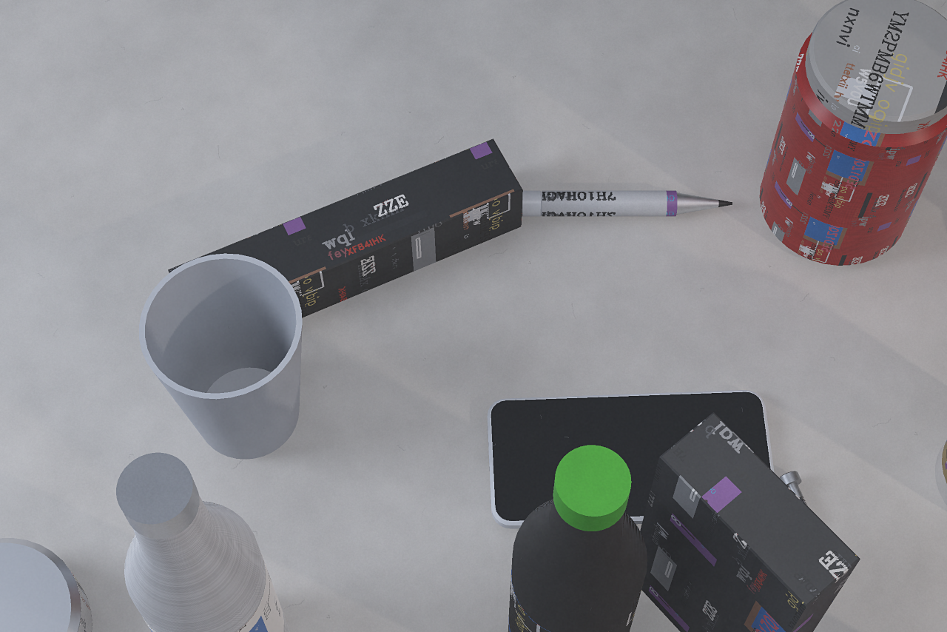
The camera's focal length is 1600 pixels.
How far away from the viewer does the cup at (228, 350) sit in cm? Answer in a sentence.
Answer: The cup at (228, 350) sits 88.6 centimetres from the camera.
How far is the cup at (228, 350) to the jar at (858, 130) in cm? Answer in a sentence.
Answer: Taking depth into account, the cup at (228, 350) and the jar at (858, 130) are 35.7 centimetres apart.
the camera and the jar at (858, 130) less than 40 centimetres apart? (yes/no)
Answer: no
Does the bottle at (579, 551) lie beyond 30 centimetres of the camera? (yes/no)
Answer: yes
If I'm looking through this camera, how far away is the box at (391, 228) in cm? Answer in a sentence.
Answer: The distance from the camera to the box at (391, 228) is 90.1 centimetres.
Compare the depth of pixel (327, 283) and pixel (740, 506). Which is farther? Answer in a sentence.
Answer: Seen from the camera, of pixel (327, 283) and pixel (740, 506) the further one is pixel (327, 283).
Now find how far pixel (389, 220) is from the box at (391, 228). (Unit: cm) Answer in a sentence.
Answer: The distance from the box at (391, 228) to pixel (389, 220) is 0.5 centimetres.
